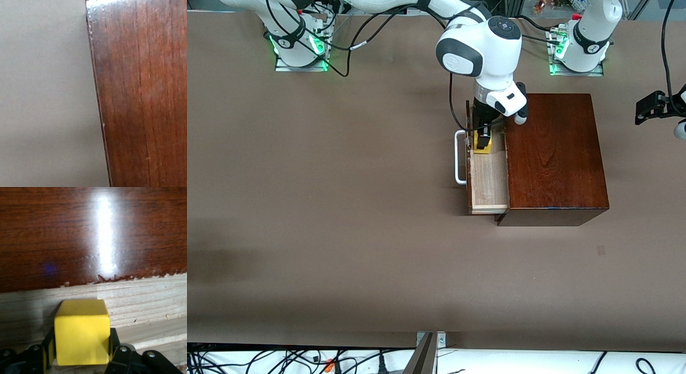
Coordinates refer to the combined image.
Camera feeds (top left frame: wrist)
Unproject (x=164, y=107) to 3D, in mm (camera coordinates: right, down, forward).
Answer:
(65, 13, 338)

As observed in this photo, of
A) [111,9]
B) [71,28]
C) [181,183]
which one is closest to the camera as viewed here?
[111,9]

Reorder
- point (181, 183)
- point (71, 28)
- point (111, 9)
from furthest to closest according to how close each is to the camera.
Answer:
point (71, 28) > point (181, 183) > point (111, 9)

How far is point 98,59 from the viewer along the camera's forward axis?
33.1cm

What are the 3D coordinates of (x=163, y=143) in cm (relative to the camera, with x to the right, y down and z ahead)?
(6.5, 4.7, 34.2)

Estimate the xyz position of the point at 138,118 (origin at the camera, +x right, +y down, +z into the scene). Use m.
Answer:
(0.041, 0.023, 0.338)

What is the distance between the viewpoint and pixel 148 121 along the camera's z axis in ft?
1.11

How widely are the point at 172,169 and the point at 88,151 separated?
0.746 feet

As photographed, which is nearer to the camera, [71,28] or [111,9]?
[111,9]

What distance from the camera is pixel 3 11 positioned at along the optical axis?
52.6 cm

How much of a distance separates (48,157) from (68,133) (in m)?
0.05

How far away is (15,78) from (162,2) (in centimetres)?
27.8

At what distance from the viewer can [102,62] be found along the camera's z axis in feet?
1.09

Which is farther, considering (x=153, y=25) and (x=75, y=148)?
(x=75, y=148)

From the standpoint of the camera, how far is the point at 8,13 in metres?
0.53

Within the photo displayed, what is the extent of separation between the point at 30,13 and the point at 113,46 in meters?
0.23

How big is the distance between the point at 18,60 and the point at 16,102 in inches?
2.39

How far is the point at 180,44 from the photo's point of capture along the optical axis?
1.088 feet

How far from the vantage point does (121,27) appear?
0.33 m

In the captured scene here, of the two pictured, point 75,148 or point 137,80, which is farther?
point 75,148

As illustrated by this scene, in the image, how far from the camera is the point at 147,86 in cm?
33.5

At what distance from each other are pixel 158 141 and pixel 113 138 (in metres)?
0.04

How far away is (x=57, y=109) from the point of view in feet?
1.79
